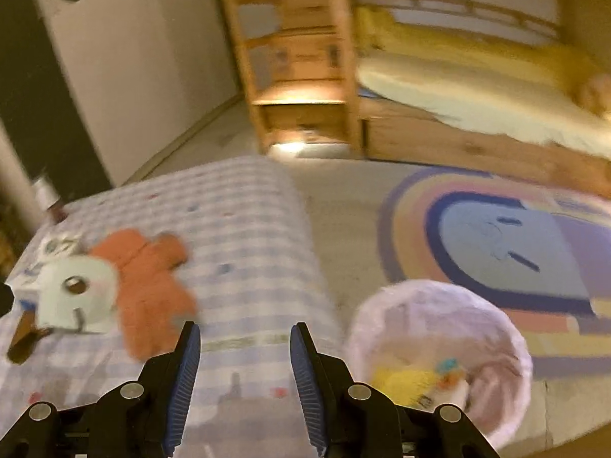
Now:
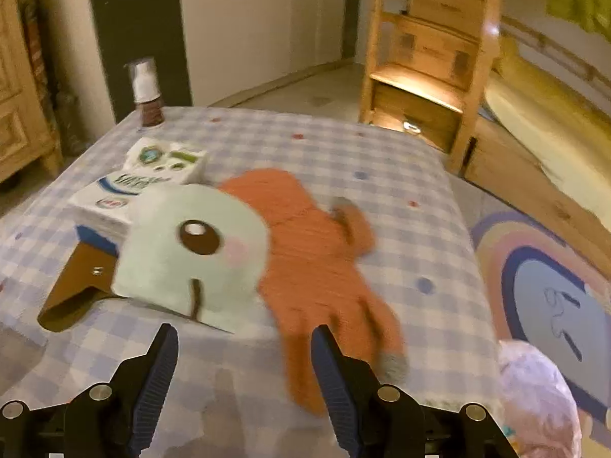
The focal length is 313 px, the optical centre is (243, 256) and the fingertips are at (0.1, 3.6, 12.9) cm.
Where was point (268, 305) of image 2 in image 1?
[120, 311]
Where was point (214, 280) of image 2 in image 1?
[88, 306]
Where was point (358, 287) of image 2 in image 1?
[166, 285]
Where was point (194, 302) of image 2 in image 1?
[79, 321]
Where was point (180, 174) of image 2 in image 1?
[65, 253]
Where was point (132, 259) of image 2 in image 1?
[43, 308]
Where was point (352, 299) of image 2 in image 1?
[159, 293]
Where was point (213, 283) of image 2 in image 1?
[87, 308]
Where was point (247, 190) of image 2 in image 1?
[105, 249]
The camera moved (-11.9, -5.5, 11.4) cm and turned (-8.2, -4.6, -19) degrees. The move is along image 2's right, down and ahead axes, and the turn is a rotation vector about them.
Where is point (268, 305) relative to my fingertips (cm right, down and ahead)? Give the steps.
In image 1: (120, 311)
Lens distortion: too large to triangulate
Estimated depth ≈ 18.6 cm
Right of the camera = (x - centre x) · depth / focal length = (268 - 243) · 18.6 / 313 = 1.5 cm
Down from the camera = (y - centre y) · depth / focal length = (305 - 256) · 18.6 / 313 = 2.9 cm
From the fingertips = (right, down, depth) - fingertips = (1.5, 2.9, 18.6) - (0.1, 3.6, 12.9) = (1.4, -0.7, 5.7) cm
Between the fingers? no
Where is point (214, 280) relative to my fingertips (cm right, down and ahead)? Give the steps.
In image 1: (88, 306)
Lens distortion: too large to triangulate
Estimated depth ≈ 18.4 cm
Right of the camera = (x - centre x) · depth / focal length = (214 - 243) · 18.4 / 313 = -1.7 cm
Down from the camera = (y - centre y) · depth / focal length = (280 - 256) · 18.4 / 313 = 1.4 cm
From the fingertips = (right, down, depth) - fingertips = (-1.7, 1.4, 18.4) - (0.1, 3.6, 12.9) = (-1.8, -2.2, 5.5) cm
Between the fingers? no
